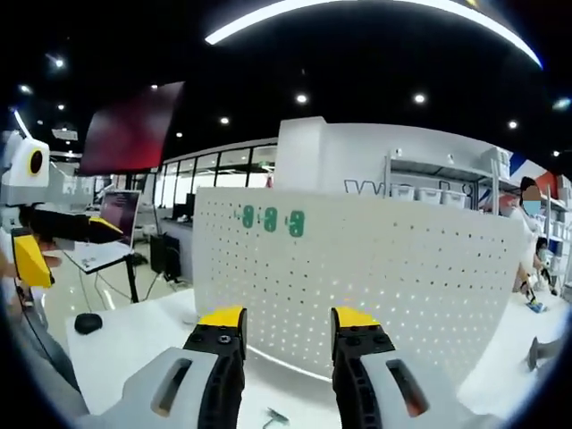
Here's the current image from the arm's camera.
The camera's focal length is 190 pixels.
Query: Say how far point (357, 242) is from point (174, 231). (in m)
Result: 2.69
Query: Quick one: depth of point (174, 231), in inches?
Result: 92
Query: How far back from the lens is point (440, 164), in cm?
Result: 156
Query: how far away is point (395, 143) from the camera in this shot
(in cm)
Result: 225
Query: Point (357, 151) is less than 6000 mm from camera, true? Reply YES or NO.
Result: YES.
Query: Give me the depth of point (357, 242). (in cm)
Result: 27
